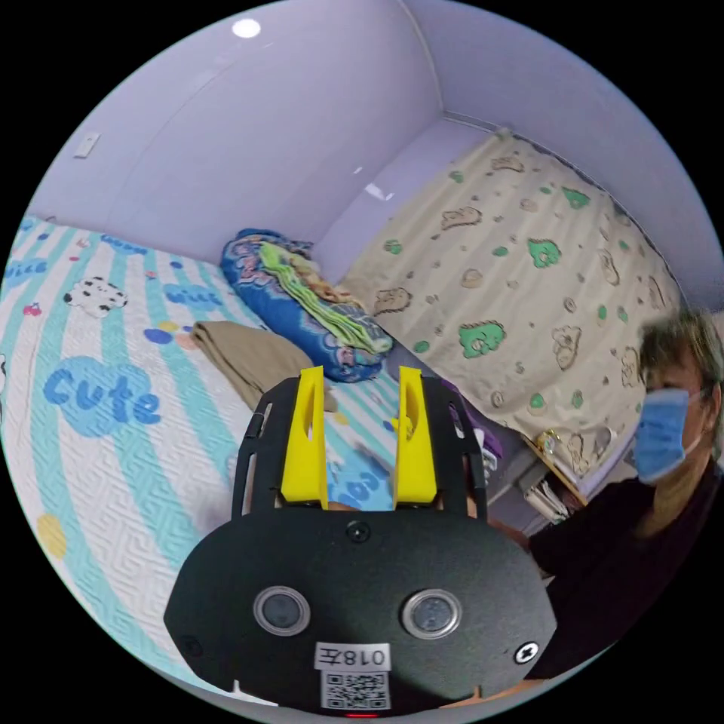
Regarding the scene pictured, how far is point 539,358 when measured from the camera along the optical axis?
933 millimetres

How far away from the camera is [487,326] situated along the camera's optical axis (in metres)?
1.008

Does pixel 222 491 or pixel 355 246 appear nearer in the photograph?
pixel 222 491

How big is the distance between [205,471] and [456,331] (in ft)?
3.745

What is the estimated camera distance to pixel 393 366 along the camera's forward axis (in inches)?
52.22

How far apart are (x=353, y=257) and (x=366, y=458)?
1256 mm

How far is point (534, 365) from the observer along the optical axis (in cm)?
94.7

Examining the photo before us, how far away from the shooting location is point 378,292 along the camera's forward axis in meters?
1.289

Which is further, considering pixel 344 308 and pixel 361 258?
pixel 361 258

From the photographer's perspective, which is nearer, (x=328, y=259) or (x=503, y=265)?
(x=503, y=265)

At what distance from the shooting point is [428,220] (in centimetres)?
112.5

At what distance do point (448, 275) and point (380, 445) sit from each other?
968 millimetres

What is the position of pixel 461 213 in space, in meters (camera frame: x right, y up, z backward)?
(0.606, 0.964, -1.032)

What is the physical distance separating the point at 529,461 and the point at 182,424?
129.9 centimetres

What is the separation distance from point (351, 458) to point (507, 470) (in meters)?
0.947

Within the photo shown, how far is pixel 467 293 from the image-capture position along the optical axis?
3.360 feet

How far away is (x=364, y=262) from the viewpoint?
124.8 cm

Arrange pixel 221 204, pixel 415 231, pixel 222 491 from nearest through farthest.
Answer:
1. pixel 222 491
2. pixel 221 204
3. pixel 415 231

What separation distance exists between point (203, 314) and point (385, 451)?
75.9 cm

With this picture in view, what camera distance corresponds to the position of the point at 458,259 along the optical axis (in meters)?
1.048

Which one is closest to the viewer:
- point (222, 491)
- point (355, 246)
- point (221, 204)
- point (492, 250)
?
point (222, 491)

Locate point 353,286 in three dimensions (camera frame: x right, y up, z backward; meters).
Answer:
(-0.068, 0.518, -1.291)

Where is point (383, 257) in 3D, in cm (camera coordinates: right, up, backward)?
(12.2, 69.5, -122.3)
